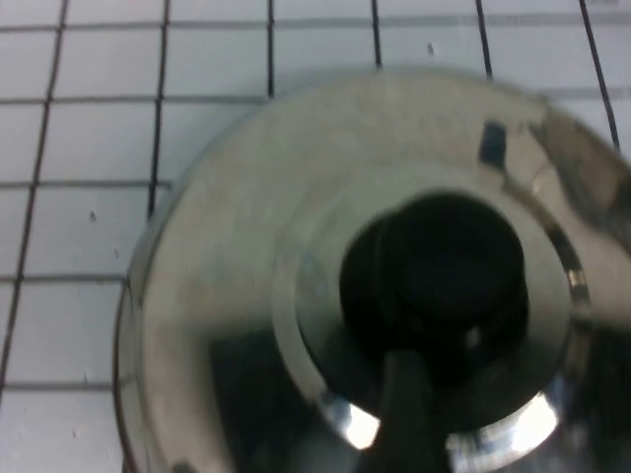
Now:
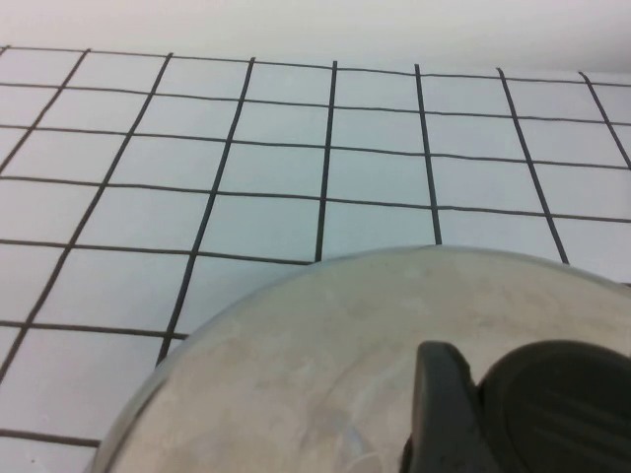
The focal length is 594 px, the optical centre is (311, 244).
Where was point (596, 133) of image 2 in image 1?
out of view
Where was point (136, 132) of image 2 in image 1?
out of view
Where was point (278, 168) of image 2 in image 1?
out of view
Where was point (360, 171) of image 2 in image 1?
out of view
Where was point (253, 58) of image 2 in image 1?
out of view
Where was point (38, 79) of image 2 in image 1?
out of view
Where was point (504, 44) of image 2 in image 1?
out of view
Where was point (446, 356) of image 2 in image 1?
on the gripper
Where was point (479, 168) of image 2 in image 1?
out of view
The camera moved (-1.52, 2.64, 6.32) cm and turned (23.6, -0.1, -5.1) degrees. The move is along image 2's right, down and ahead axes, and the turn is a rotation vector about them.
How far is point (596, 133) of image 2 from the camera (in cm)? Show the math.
Same point in image 1: out of view, so can't triangulate
Depth: about 35.3 cm
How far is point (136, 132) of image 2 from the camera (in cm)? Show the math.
Same point in image 1: out of view, so can't triangulate
Depth: about 32.8 cm
